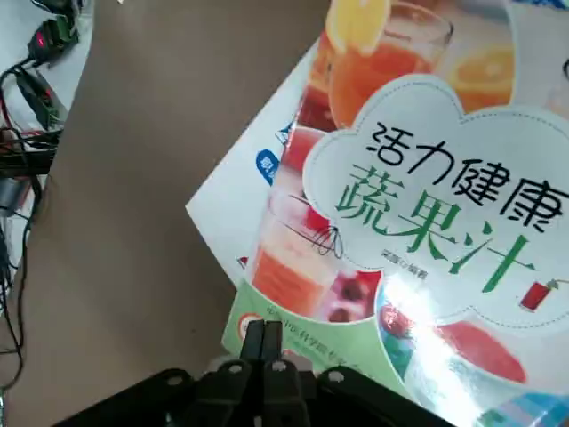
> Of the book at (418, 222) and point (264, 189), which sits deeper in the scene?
point (264, 189)
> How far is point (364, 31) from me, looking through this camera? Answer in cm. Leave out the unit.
15.9
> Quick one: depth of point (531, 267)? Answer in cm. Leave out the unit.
14.0
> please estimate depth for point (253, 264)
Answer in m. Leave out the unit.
0.226
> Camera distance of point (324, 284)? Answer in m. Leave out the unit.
0.197
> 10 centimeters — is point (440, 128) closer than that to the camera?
no
